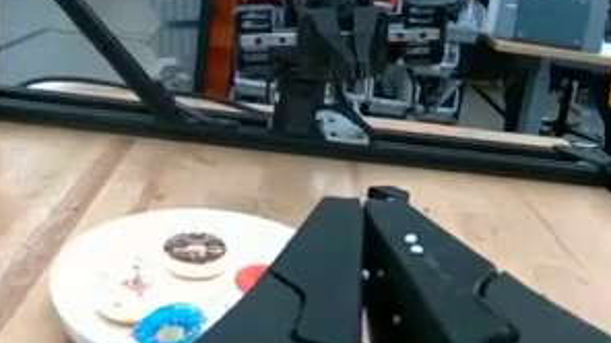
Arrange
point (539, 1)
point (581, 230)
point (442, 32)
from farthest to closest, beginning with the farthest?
point (539, 1), point (581, 230), point (442, 32)

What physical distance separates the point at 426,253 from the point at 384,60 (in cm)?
47.8

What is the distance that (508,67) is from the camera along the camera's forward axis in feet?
7.669

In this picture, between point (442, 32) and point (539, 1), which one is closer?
point (442, 32)

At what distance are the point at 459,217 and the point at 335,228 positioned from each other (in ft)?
1.836

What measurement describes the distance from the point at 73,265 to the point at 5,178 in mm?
198

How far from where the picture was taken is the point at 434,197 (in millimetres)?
671

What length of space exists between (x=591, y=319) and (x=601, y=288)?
5.5 cm

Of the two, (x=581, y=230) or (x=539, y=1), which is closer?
(x=581, y=230)

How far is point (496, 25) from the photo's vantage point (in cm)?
218.3

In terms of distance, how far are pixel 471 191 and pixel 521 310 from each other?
0.645 m

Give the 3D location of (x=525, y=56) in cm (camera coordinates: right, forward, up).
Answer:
(77.1, 232.5, 40.5)

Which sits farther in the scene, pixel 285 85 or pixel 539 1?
pixel 539 1

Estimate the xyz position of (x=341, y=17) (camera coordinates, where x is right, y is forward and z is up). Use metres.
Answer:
(0.030, 0.545, 0.128)

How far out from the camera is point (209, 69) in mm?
2500

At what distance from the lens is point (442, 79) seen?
2.204 metres

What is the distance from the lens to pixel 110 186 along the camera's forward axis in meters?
0.595

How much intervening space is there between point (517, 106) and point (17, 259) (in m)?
2.429

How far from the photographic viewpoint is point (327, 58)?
540mm

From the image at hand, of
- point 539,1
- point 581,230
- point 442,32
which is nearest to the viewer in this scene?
point 442,32

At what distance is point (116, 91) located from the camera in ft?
2.624

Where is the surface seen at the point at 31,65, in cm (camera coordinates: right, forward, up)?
(-133.4, 319.1, 52.1)

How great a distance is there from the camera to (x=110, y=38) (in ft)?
2.259
